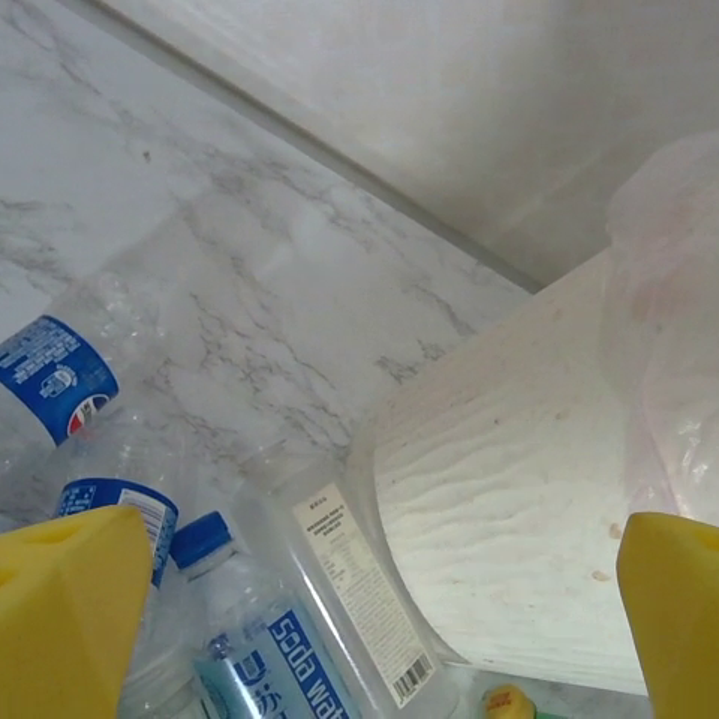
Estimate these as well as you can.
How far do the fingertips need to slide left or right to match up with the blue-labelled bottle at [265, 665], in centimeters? 5.9 centimeters left
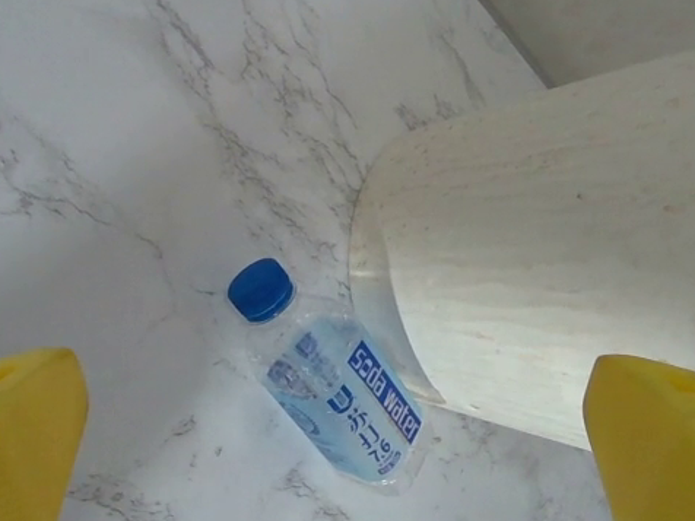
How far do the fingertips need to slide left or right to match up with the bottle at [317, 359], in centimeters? 1.0 centimeters left
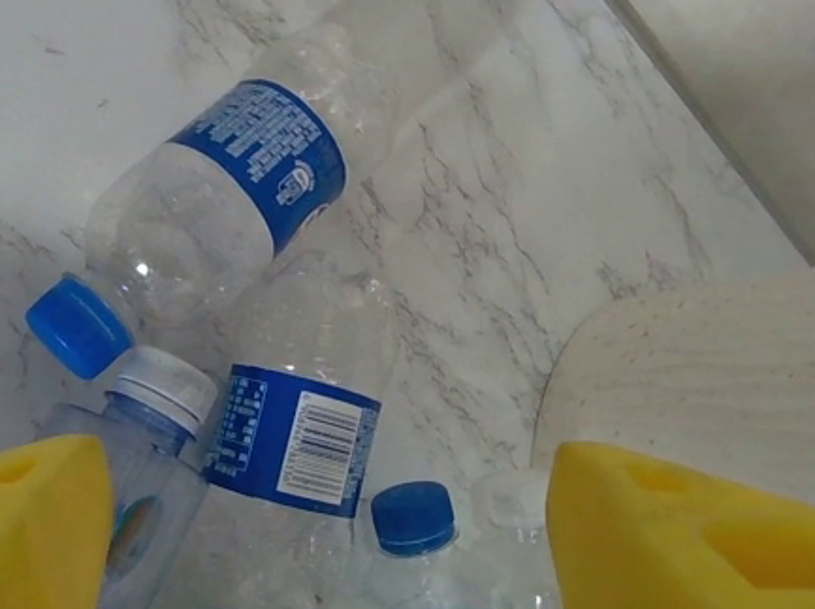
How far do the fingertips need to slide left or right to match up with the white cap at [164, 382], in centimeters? 5.2 centimeters left
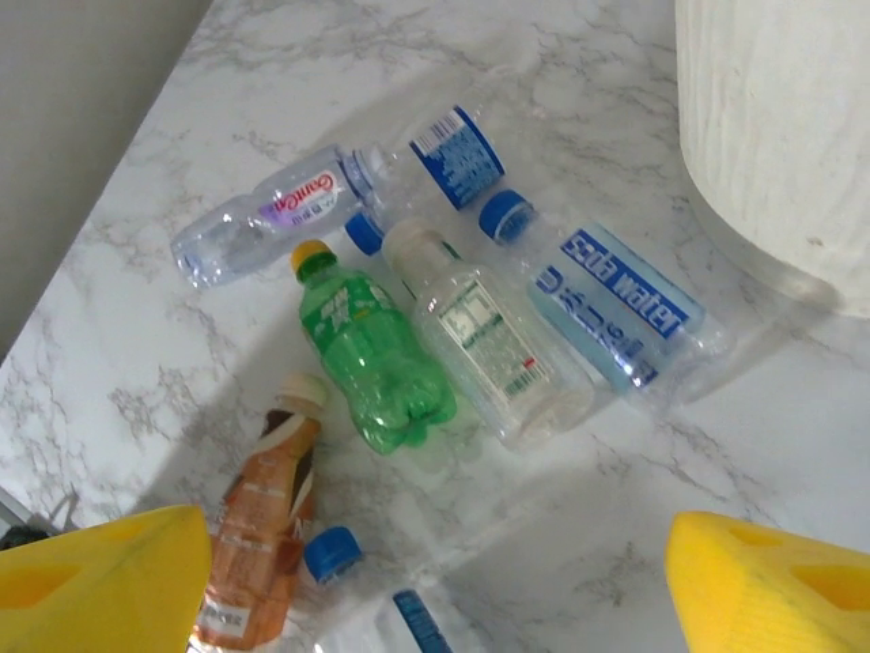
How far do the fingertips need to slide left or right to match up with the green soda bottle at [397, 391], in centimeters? 2.4 centimeters left
